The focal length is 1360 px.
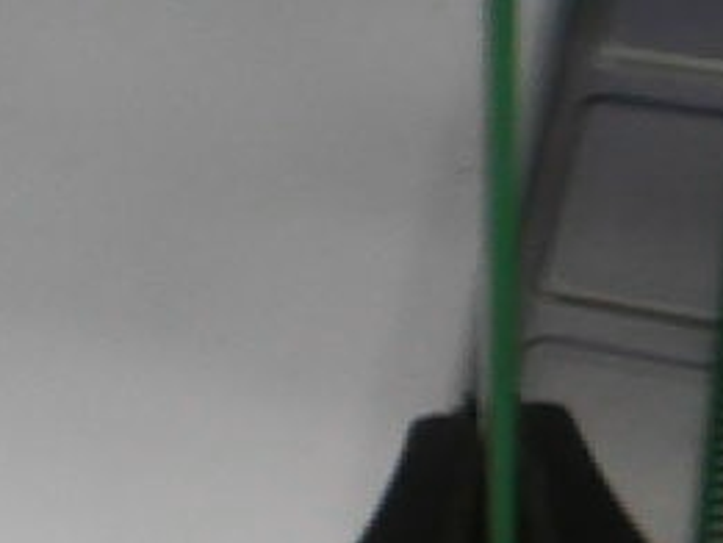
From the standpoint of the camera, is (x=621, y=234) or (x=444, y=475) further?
(x=621, y=234)

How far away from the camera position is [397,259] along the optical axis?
252mm

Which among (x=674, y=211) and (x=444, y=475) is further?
(x=674, y=211)

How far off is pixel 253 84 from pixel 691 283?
9.4 cm

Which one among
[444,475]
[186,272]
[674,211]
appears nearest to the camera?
[444,475]

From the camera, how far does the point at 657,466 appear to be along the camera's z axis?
0.228 m

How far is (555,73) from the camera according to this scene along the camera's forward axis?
248 millimetres

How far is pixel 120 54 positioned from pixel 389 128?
0.059m

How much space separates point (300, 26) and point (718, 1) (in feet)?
0.267

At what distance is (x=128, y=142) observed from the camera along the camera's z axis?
0.891 feet

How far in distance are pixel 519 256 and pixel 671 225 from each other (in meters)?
0.027

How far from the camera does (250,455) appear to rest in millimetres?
250

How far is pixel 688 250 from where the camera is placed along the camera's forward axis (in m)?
0.235

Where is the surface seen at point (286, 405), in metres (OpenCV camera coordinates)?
(-0.013, 0.024, 0.251)

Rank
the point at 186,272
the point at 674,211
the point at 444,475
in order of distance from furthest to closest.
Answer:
the point at 186,272
the point at 674,211
the point at 444,475

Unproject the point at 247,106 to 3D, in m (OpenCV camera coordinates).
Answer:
(-0.022, -0.032, 0.267)

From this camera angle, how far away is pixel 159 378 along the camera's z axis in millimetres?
258

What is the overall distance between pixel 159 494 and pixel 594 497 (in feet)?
0.544

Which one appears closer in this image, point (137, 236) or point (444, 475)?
point (444, 475)

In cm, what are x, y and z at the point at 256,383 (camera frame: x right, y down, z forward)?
(-1.9, 2.0, 25.3)

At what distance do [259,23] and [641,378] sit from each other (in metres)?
0.103

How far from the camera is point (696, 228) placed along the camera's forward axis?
0.236m

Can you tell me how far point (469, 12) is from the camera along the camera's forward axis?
0.260m
